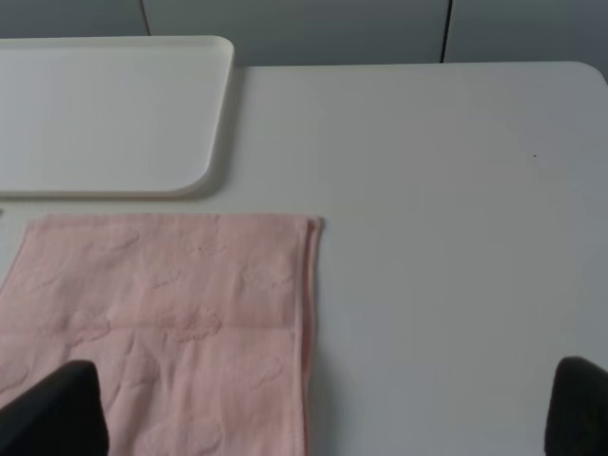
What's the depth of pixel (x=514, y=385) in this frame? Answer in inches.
Somewhere near 15.4 inches.
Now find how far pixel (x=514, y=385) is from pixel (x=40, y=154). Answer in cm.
Straight line: 47.6 centimeters.
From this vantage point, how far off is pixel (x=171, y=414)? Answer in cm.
Around 38.0 centimeters.
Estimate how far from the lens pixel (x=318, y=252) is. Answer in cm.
Around 47.2 centimeters.
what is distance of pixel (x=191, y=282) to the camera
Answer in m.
Approximately 0.454 meters.
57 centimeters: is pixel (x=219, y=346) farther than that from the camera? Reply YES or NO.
NO
